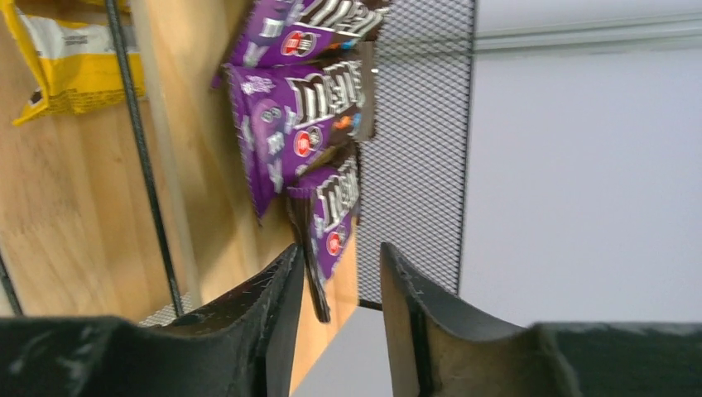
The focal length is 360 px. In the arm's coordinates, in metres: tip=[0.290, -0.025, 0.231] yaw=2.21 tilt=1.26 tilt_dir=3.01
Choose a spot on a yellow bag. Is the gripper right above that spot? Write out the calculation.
Yellow bag: at (66, 49)
Going straight down, the gripper lands at: (251, 239)
Gap right in the image: about -0.011 m
Gap up in the image: about 0.097 m
Image right, in the arm's axes = (cos(yaw), sin(yaw)) = (cos(2.21), sin(2.21)) = (-0.597, 0.803)
Image up, in the arm's axes = (-sin(yaw), cos(yaw)) = (-0.803, -0.597)
Move = gap right * image right + gap up * image up = -0.011 * (-0.597, 0.803) + 0.097 * (-0.803, -0.597) = (-0.071, -0.067) m
Goal = tip + move = (0.290, -0.025) + (-0.071, -0.067) = (0.219, -0.092) m
Length of the move = sqrt((-0.071)^2 + (-0.067)^2) = 0.098 m
Lined up (within 0.02 m)? 0.098 >= 0.02, so no
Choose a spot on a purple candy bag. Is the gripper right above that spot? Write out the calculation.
Purple candy bag: at (325, 194)
Going straight down, the gripper lands at: (251, 239)
Gap right in the image: about 0.020 m
Gap up in the image: about 0.020 m
Image right, in the arm's axes = (cos(yaw), sin(yaw)) = (cos(2.21), sin(2.21)) = (-0.597, 0.803)
Image up, in the arm's axes = (-sin(yaw), cos(yaw)) = (-0.803, -0.597)
Move = gap right * image right + gap up * image up = 0.020 * (-0.597, 0.803) + 0.020 * (-0.803, -0.597) = (-0.028, 0.004) m
Goal = tip + move = (0.290, -0.025) + (-0.028, 0.004) = (0.262, -0.021) m
Length of the move = sqrt((-0.028)^2 + 0.004^2) = 0.028 m
Lined up (within 0.02 m)? 0.028 >= 0.02, so no
